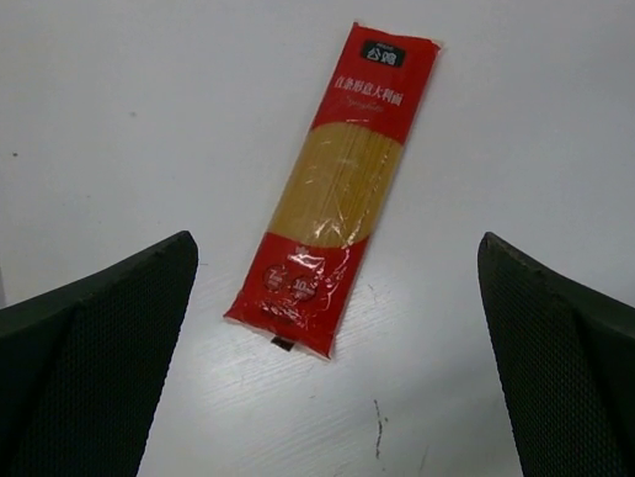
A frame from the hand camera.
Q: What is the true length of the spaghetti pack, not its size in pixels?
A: 27.5 centimeters
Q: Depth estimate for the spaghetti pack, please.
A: 36.6 centimeters
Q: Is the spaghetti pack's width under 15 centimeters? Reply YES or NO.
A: YES
